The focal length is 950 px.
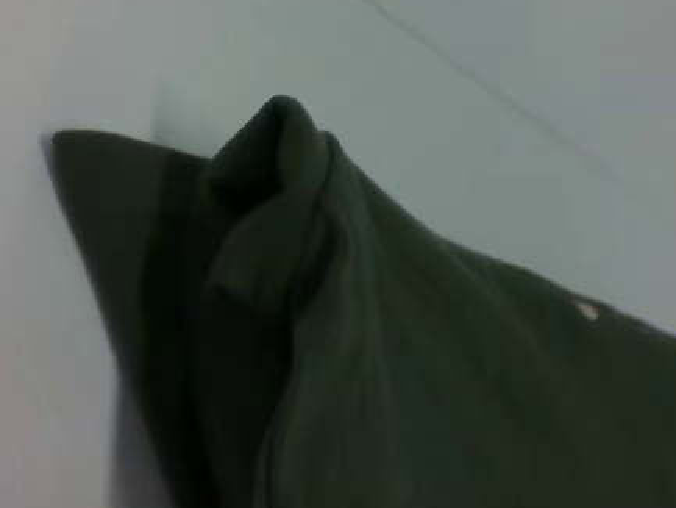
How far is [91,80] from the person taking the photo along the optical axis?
0.228 meters

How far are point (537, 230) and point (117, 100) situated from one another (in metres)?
0.195

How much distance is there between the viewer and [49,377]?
181 millimetres

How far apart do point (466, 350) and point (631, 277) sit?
15.8cm

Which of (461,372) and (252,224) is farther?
(461,372)

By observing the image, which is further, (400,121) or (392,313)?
(400,121)

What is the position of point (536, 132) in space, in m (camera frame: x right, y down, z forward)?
(0.086, -0.053, 0.419)

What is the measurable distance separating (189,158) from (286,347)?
56mm

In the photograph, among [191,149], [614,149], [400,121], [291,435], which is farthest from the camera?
[614,149]

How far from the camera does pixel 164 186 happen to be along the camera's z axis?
226mm

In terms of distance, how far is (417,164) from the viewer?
327 millimetres

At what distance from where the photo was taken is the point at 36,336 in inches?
7.23

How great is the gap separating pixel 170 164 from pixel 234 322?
4.5 cm

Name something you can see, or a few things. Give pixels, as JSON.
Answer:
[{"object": "shirt", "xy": [426, 386]}]

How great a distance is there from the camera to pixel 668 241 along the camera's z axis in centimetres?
47.6

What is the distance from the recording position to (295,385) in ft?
0.694

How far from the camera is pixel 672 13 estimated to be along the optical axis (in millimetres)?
713

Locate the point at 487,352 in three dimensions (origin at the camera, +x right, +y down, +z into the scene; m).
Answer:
(0.046, 0.030, 0.295)
